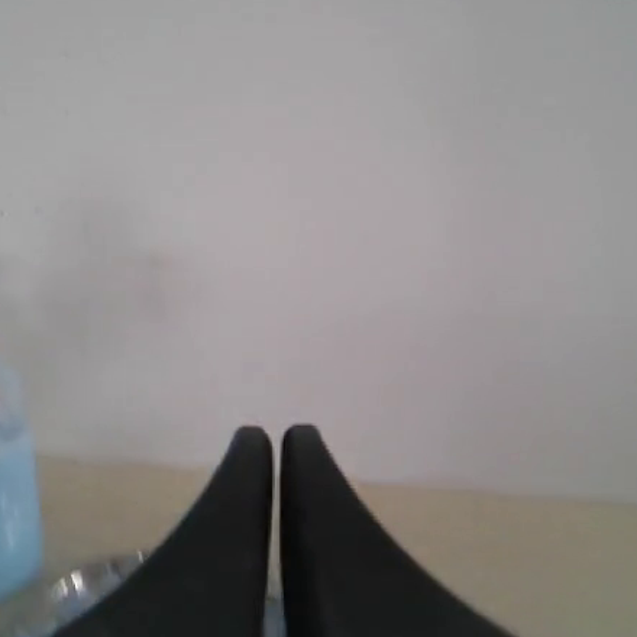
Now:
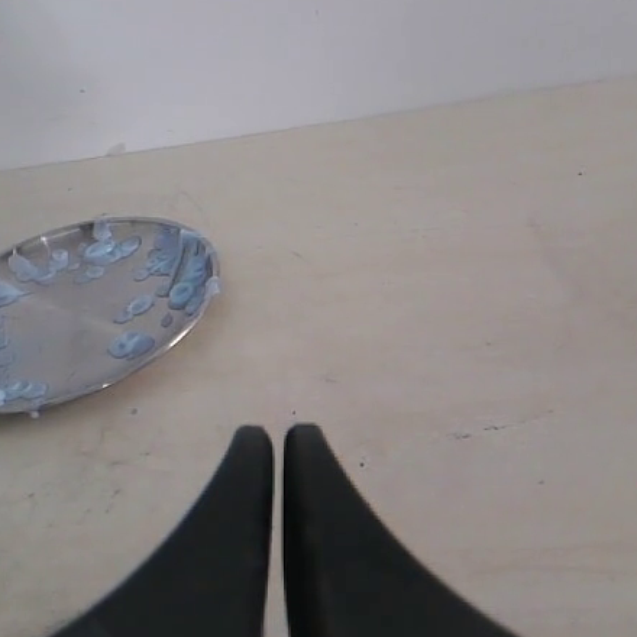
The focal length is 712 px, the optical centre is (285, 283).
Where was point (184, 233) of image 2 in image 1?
hidden
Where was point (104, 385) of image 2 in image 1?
out of view
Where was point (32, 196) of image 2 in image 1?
[134, 496]
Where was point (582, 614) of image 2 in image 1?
out of view
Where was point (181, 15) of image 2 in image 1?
[305, 367]
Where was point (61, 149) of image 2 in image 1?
[169, 452]
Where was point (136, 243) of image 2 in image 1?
hidden
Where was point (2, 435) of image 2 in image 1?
out of view
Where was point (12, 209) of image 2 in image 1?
[113, 507]
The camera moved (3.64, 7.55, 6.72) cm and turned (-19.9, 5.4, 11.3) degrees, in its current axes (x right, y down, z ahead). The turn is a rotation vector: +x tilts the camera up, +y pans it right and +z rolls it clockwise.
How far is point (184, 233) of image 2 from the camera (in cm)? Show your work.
Same point in image 1: hidden, so can't triangulate
Estimated depth ≈ 53.3 cm
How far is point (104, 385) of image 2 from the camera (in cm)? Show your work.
Same point in image 1: out of view, so can't triangulate
Estimated depth ≈ 40.7 cm
